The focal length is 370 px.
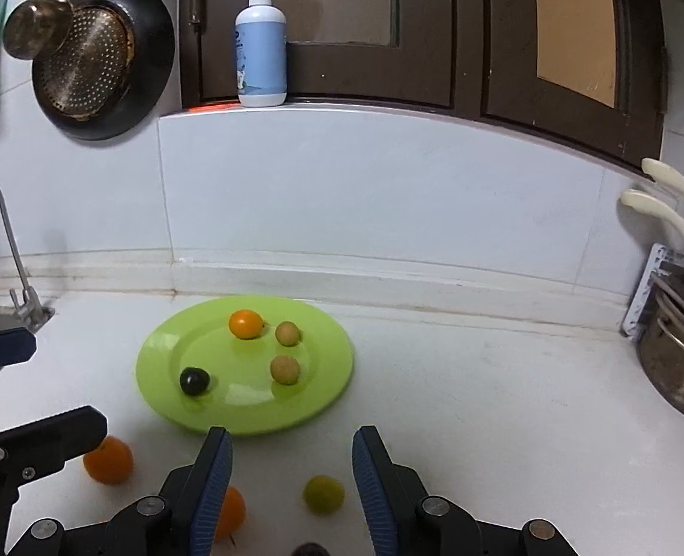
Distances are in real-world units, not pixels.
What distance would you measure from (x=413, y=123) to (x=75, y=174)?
45.9 cm

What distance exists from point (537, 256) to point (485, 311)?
0.361 feet

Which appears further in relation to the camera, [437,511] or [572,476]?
[572,476]

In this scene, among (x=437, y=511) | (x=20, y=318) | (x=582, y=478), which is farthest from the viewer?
(x=20, y=318)

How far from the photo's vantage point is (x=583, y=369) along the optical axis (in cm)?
40.3

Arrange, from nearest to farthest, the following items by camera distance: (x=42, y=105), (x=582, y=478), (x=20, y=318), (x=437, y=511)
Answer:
(x=437, y=511) → (x=582, y=478) → (x=42, y=105) → (x=20, y=318)

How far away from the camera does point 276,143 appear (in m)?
0.416

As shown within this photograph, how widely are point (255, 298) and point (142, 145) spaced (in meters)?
0.254

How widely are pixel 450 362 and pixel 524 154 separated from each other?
274 millimetres

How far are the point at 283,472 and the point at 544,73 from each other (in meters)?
0.591

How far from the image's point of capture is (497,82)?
0.429 meters

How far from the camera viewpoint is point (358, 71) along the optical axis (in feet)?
1.431

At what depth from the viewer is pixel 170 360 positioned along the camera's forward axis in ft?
1.133

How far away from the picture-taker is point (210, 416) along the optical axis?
285 millimetres

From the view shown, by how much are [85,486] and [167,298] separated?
0.307m

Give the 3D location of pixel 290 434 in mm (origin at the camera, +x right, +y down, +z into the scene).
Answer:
(-42, 131, 291)

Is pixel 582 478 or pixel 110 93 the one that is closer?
pixel 582 478

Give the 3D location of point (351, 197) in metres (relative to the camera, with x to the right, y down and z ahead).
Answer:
(0.013, -0.098, 0.446)

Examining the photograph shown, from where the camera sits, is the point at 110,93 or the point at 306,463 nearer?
the point at 306,463

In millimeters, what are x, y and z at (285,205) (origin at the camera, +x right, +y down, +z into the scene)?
(-68, -91, 452)

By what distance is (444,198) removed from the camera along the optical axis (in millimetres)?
442

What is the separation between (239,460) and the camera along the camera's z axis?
260mm

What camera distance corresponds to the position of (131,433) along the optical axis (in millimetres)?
267
